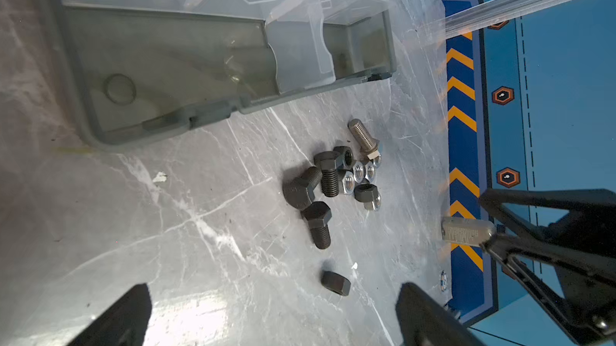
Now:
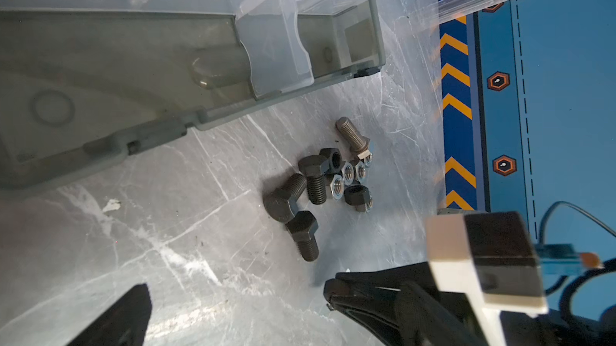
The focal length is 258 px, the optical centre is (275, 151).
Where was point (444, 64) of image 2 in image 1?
[449, 77]
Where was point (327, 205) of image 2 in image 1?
[338, 199]
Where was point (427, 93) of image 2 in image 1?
[433, 104]
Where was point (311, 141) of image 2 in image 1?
[325, 139]
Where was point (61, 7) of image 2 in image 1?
[131, 6]
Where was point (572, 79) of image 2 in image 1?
[574, 95]
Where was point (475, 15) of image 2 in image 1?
[480, 31]
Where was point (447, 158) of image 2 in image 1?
[451, 169]
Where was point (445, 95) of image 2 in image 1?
[450, 107]
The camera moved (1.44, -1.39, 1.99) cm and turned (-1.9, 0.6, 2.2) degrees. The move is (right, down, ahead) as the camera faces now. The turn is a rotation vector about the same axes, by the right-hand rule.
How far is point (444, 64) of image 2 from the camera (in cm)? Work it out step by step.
In image 1: (449, 77)
Lens distortion: small
Corrected for the turn = (449, 77) rotated by (1.9, -0.6, -2.2) degrees = (444, 62)
Shift in y = 62 - 64 = -2 px, too small to triangulate
Estimated depth ≈ 72.3 cm
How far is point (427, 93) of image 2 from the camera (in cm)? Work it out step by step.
In image 1: (433, 104)
Lens distortion: small
Corrected for the turn = (433, 104) rotated by (1.9, -0.6, -2.2) degrees = (428, 89)
Shift in y = 89 - 93 = -4 px, too small to triangulate
Estimated depth ≈ 55.4 cm
